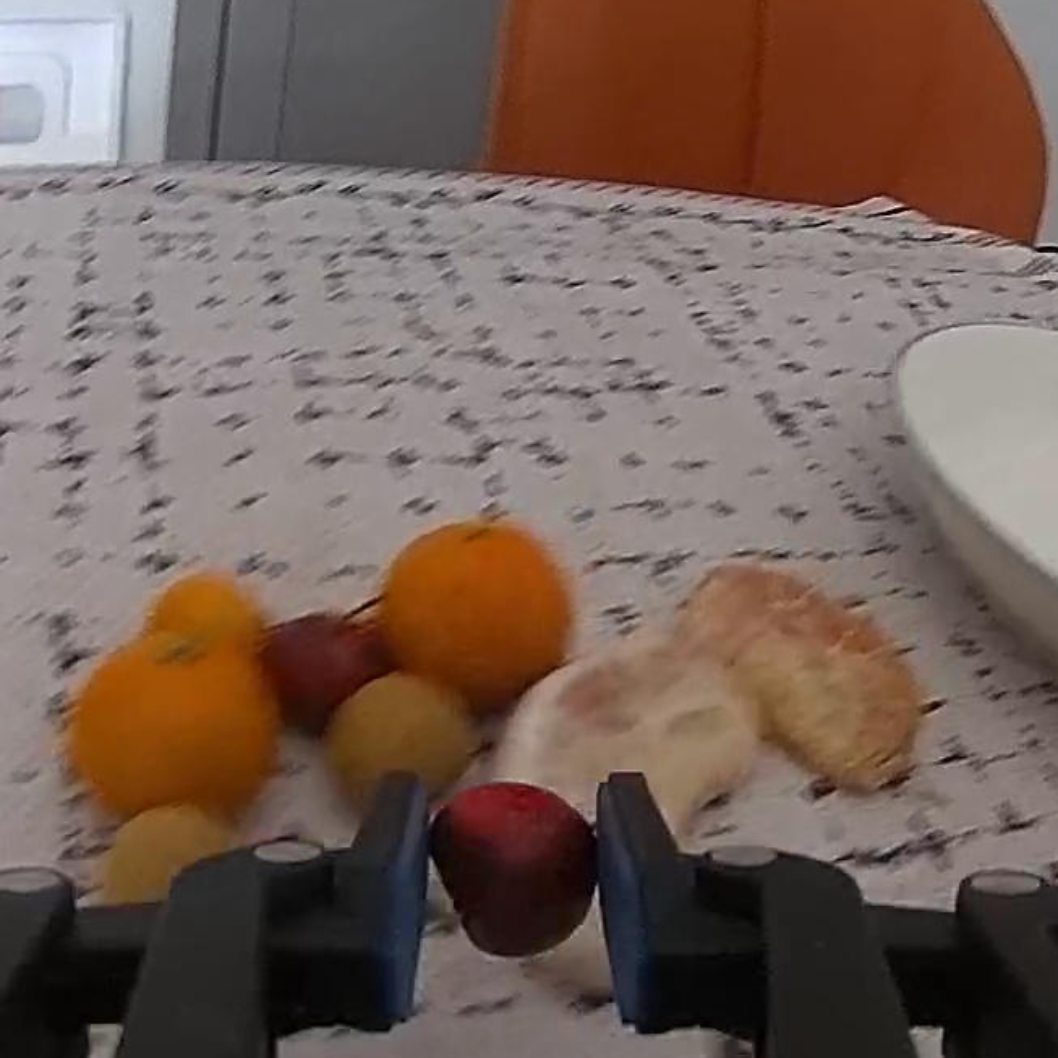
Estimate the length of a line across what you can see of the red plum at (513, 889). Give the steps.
Actual span ≈ 2.0 cm
Opposite edges: (513, 783), (513, 958)
Span in pixels = 958 - 783 = 175 px
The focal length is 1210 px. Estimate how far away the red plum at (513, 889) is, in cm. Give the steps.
Depth = focal length * actual span / span in pixels = 1210 * 2.0 / 175 = 13.8 cm
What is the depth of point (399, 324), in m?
0.39
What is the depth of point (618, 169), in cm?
76.6
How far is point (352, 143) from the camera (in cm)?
171.3
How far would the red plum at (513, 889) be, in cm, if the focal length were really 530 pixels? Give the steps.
Depth = focal length * actual span / span in pixels = 530 * 2.0 / 175 = 6.1 cm
